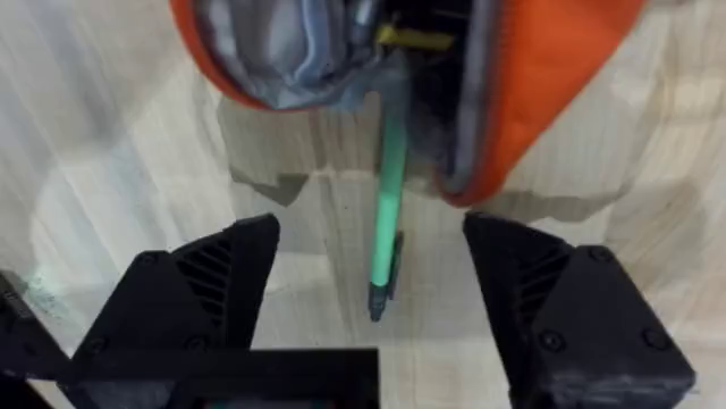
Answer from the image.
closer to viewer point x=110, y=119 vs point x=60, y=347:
point x=110, y=119
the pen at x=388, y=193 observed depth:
19 cm
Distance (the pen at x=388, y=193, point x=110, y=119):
14 cm
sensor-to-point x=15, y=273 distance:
29 cm
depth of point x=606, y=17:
7 cm
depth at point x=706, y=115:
16 cm
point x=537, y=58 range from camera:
7 cm
